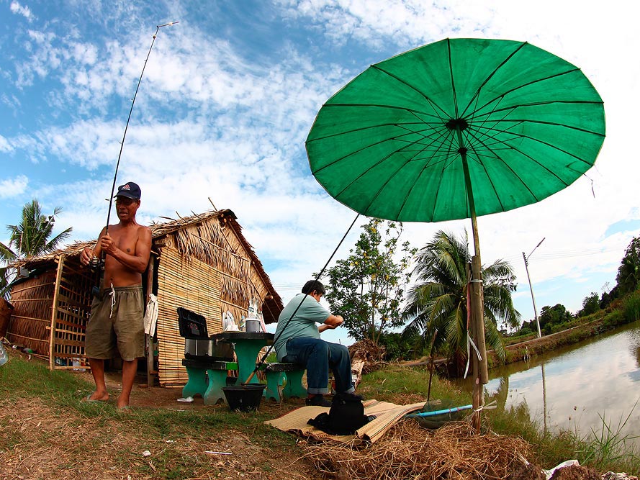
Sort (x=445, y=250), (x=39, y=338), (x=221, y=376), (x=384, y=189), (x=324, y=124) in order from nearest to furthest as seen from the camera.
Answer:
(x=324, y=124), (x=384, y=189), (x=221, y=376), (x=39, y=338), (x=445, y=250)

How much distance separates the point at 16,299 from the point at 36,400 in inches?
320

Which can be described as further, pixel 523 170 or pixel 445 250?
pixel 445 250

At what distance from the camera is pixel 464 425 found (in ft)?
10.4

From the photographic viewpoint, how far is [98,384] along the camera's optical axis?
3.51 metres

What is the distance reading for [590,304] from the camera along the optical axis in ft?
105

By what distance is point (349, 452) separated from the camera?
2681 millimetres

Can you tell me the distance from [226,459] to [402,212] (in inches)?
105

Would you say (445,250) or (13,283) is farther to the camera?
(445,250)

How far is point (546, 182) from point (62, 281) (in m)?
8.66

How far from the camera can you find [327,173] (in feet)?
12.1

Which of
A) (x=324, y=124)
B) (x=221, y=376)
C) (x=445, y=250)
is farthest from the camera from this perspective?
(x=445, y=250)

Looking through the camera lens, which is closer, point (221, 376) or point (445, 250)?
point (221, 376)

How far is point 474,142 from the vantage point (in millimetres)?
3563

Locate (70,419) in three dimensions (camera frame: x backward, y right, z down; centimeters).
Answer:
(-278, -168, 121)

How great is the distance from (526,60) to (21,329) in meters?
10.5

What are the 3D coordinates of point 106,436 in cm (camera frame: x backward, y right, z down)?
(-257, -133, 122)

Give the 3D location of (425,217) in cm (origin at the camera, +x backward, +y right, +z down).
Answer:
(-422, 107, -23)

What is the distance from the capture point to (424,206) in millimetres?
4129

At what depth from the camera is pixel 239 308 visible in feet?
33.1

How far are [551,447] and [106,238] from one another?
4.14 metres

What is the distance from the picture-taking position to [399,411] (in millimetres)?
3363

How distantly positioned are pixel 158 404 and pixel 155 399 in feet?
1.79
